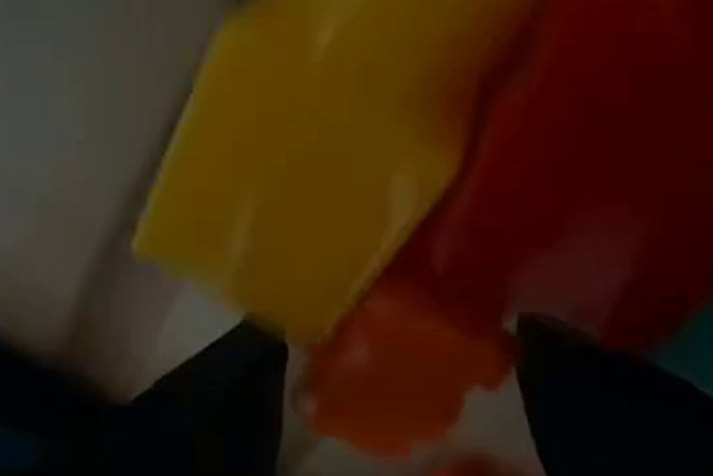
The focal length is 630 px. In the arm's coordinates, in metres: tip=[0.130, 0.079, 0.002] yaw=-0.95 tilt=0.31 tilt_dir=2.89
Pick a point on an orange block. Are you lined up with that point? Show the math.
Orange block: pixel (396, 393)
Going straight down, the gripper lands at: (411, 341)
Error right in the picture ≈ 0.000 m
Error up in the picture ≈ 0.004 m
Picture right, in the arm's axes = (cos(yaw), sin(yaw)) = (cos(-0.95), sin(-0.95)) = (0.582, -0.813)
Picture up, in the arm's axes = (-sin(yaw), cos(yaw)) = (0.813, 0.582)
Move = error right · picture right + error up · picture up = 0.000 · (0.582, -0.813) + 0.004 · (0.813, 0.582) = (0.003, 0.002) m
Goal = tip + move = (0.130, 0.079) + (0.003, 0.002) = (0.133, 0.081) m
Length of the move = √(0.003² + 0.002²) = 0.004 m
Lined up (within 0.02 m)? 0.004 < 0.02, so yes
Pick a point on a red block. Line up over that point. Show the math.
Red block: pixel (661, 129)
Going straight down, the gripper lands at: (411, 341)
Error right in the picture ≈ 0.026 m
Error up in the picture ≈ 0.049 m
Picture right, in the arm's axes = (cos(yaw), sin(yaw)) = (cos(-0.95), sin(-0.95)) = (0.582, -0.813)
Picture up, in the arm's axes = (-sin(yaw), cos(yaw)) = (0.813, 0.582)
Move = error right · picture right + error up · picture up = 0.026 · (0.582, -0.813) + 0.049 · (0.813, 0.582) = (0.055, 0.007) m
Goal = tip + move = (0.130, 0.079) + (0.055, 0.007) = (0.185, 0.086) m
Length of the move = √(0.055² + 0.007²) = 0.055 m
Lined up before moving (within 0.02 m)? 0.055 ≥ 0.02, so no
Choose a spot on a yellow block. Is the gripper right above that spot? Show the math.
Yellow block: pixel (332, 108)
Going straight down, the gripper lands at: (411, 341)
Error right in the picture ≈ -0.008 m
Error up in the picture ≈ 0.047 m
Picture right, in the arm's axes = (cos(yaw), sin(yaw)) = (cos(-0.95), sin(-0.95)) = (0.582, -0.813)
Picture up, in the arm's axes = (-sin(yaw), cos(yaw)) = (0.813, 0.582)
Move = error right · picture right + error up · picture up = -0.008 · (0.582, -0.813) + 0.047 · (0.813, 0.582) = (0.034, 0.034) m
Goal = tip + move = (0.130, 0.079) + (0.034, 0.034) = (0.164, 0.113) m
Length of the move = √(0.034² + 0.034²) = 0.048 m
Lined up (within 0.02 m)? 0.048 ≥ 0.02, so no
